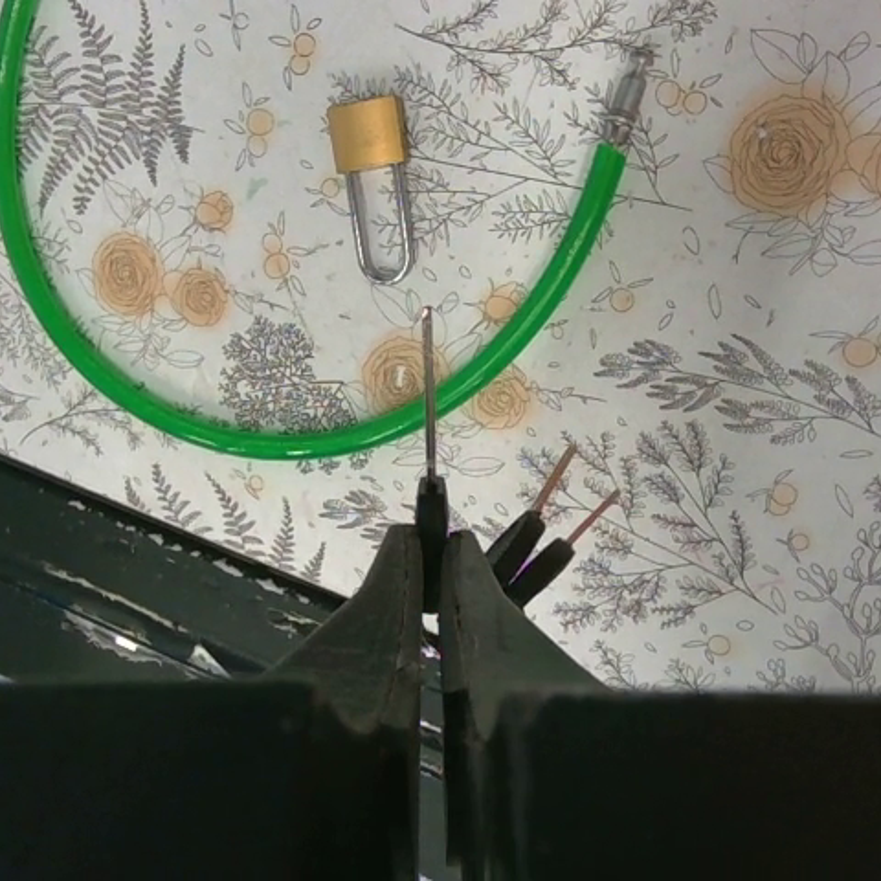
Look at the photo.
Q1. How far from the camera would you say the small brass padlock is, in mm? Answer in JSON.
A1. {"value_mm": 315}

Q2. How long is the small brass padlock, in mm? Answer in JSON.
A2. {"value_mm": 72}

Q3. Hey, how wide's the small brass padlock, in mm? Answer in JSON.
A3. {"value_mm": 26}

